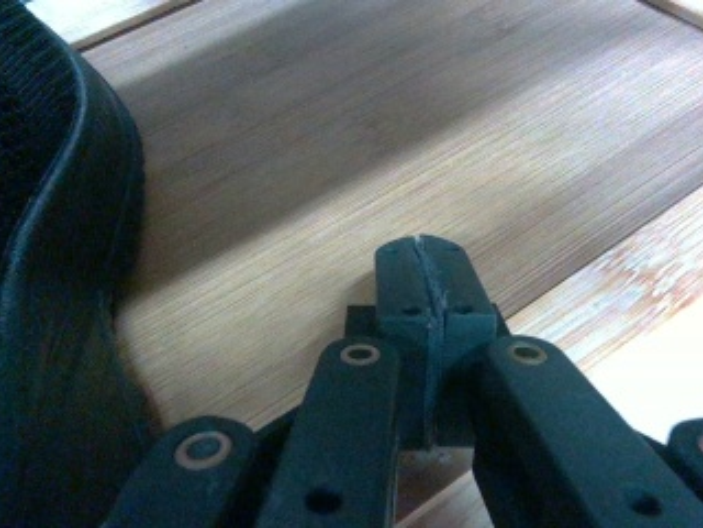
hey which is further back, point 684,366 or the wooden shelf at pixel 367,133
The wooden shelf at pixel 367,133.
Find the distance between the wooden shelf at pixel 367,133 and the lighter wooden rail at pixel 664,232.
8.6 centimeters.
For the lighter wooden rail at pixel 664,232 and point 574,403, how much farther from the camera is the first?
4.8 centimeters.
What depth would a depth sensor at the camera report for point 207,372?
11.4 centimeters.
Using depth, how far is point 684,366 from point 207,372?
10.7 centimeters.
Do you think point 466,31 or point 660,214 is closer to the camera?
Point 660,214.
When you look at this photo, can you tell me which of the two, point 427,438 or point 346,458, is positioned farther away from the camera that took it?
Point 427,438.
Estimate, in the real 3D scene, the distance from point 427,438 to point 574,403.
2.8 centimeters.
